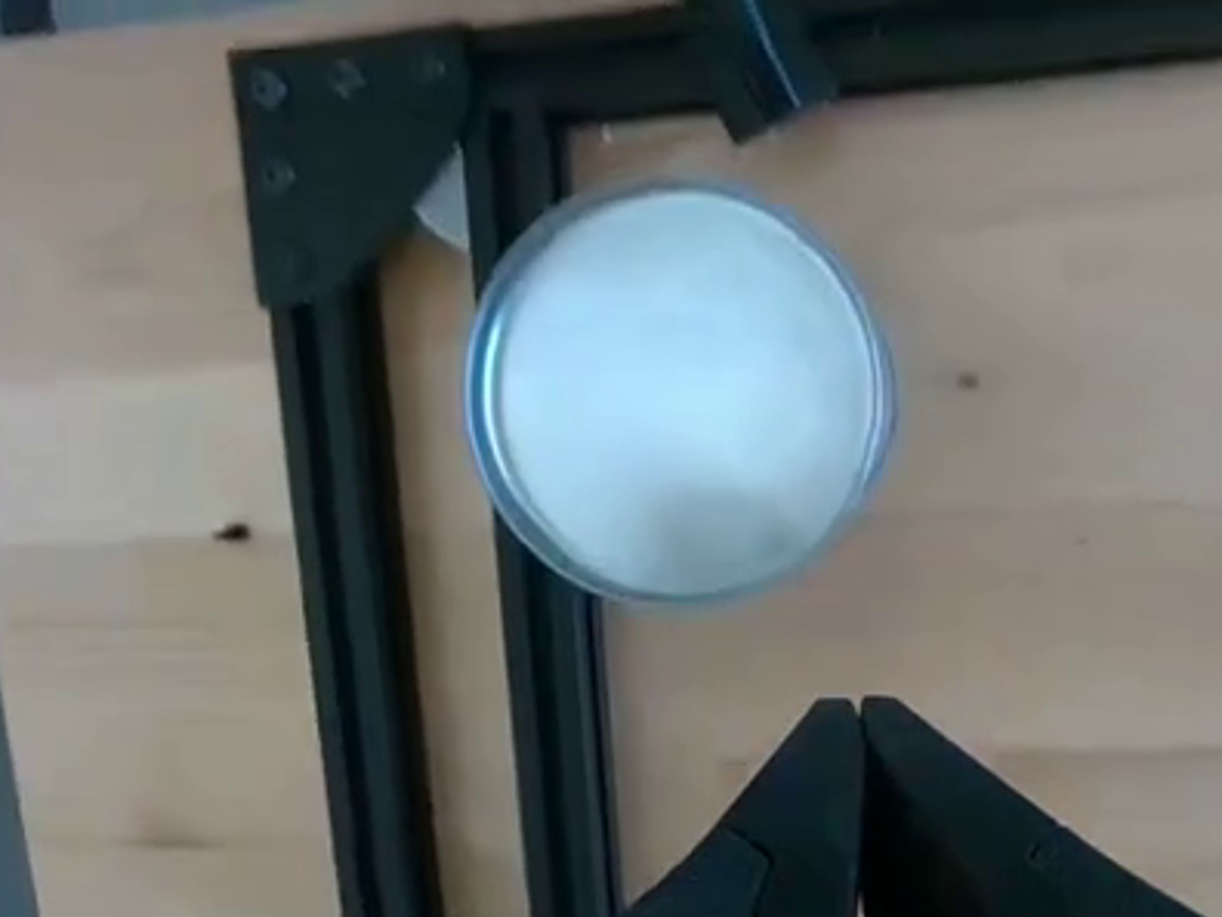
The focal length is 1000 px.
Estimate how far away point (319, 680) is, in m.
0.264
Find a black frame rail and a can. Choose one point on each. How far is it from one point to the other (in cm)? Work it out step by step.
Black frame rail: pixel (359, 106), depth ≈ 23.3 cm
Can: pixel (680, 381), depth ≈ 16.0 cm
Offset in the image plane ≈ 11.3 cm
Depth offset = 23.3 − 16.0 = 7.3 cm
Distance = √(offset in the image plane² + depth offset²) = √(11.3² + 7.3²) = 13.5 cm
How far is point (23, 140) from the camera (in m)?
0.275
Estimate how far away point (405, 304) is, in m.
0.265
